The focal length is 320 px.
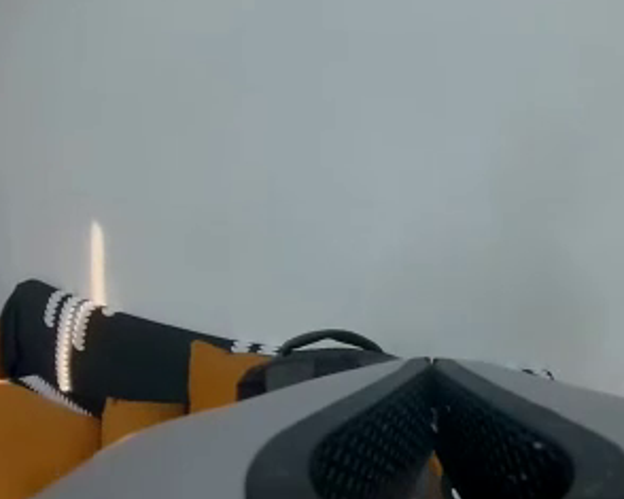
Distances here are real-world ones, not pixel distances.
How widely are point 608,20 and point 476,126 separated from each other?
0.541 meters

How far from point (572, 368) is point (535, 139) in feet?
2.053

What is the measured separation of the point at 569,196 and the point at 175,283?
39.70 inches

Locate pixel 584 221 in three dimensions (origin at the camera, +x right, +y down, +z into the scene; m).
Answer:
(0.652, -0.050, 0.590)

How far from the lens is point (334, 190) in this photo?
72.1cm

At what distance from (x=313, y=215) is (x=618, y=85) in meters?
0.874

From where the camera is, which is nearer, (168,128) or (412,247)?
(412,247)

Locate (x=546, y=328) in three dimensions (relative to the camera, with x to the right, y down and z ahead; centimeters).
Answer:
(56.0, 22.0, 65.1)

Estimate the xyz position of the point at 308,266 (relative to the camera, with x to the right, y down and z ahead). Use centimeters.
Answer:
(-0.8, 3.9, 76.2)

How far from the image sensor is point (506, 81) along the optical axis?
0.587 meters

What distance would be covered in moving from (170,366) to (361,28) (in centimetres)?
93.3

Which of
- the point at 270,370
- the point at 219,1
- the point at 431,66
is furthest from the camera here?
the point at 219,1

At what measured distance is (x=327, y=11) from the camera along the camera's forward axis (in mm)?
658

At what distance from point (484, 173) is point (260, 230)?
0.537m

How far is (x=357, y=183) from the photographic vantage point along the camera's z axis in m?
0.707

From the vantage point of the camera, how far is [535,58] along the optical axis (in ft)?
1.826

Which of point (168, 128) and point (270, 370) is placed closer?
point (270, 370)

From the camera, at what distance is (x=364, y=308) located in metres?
0.748

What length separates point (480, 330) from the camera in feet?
2.272

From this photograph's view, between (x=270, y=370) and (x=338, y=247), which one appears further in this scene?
(x=338, y=247)

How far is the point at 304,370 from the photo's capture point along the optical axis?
0.480 metres

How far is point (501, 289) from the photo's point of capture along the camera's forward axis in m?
0.666

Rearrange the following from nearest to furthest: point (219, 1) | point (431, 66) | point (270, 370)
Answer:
point (270, 370), point (431, 66), point (219, 1)
